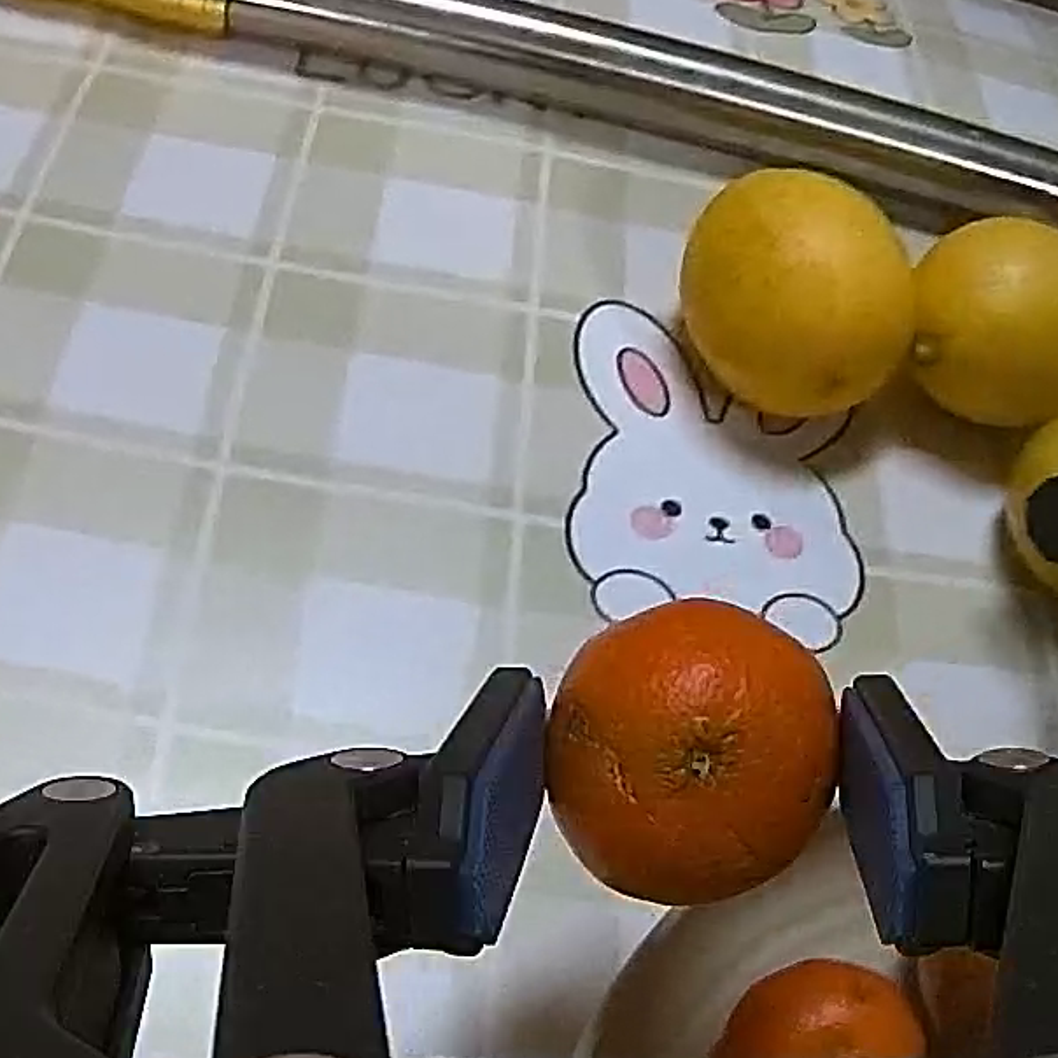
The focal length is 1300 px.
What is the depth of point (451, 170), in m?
0.333
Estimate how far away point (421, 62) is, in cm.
34.4
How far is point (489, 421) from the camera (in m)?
0.286
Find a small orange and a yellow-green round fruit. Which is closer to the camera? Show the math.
Small orange: at (694, 720), depth ≈ 13.2 cm
Yellow-green round fruit: at (1016, 309), depth ≈ 30.2 cm
Comparison: 13.2 < 30.2
Closer to the camera: small orange
